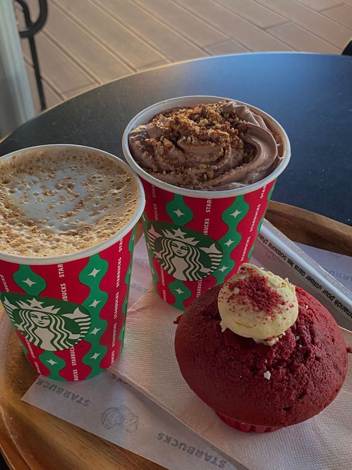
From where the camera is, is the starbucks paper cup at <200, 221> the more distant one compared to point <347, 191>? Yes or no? no
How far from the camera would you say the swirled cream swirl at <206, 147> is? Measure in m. 0.403 m
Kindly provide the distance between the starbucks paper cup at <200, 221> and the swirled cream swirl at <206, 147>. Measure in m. 0.040 m
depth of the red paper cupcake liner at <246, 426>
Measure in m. 0.389 m
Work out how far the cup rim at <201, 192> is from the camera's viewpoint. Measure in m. 0.391 m
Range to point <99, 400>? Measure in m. 0.411 m
